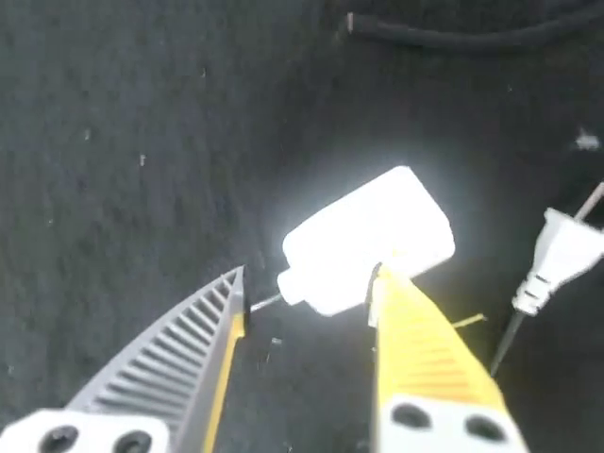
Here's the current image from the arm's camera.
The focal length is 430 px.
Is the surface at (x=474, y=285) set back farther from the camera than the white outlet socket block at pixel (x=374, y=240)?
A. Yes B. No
A. Yes

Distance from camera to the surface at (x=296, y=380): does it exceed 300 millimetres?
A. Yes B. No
B. No

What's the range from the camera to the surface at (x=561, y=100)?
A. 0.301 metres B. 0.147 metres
B. 0.147 metres

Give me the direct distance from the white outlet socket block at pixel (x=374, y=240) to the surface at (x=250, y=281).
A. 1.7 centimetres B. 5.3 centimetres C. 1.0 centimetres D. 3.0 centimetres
B. 5.3 centimetres

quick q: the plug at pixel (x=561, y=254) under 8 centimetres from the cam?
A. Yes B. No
B. No

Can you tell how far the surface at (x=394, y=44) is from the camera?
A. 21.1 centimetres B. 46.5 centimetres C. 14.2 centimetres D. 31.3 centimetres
C. 14.2 centimetres

